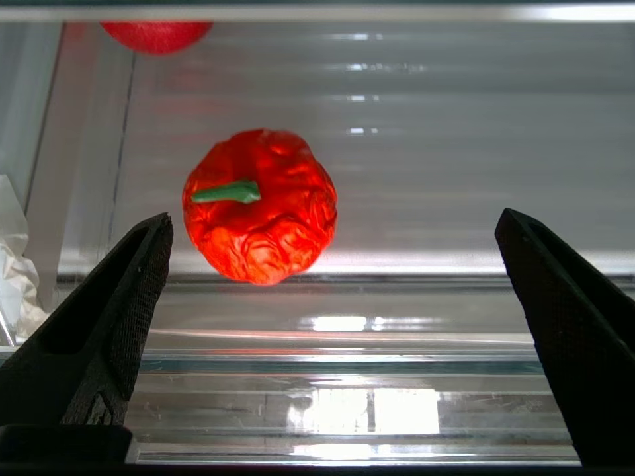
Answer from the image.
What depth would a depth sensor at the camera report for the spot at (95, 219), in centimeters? 26.5
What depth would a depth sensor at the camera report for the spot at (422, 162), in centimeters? 27.1
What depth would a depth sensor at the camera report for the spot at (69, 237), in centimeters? 26.5
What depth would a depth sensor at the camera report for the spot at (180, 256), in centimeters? 28.5
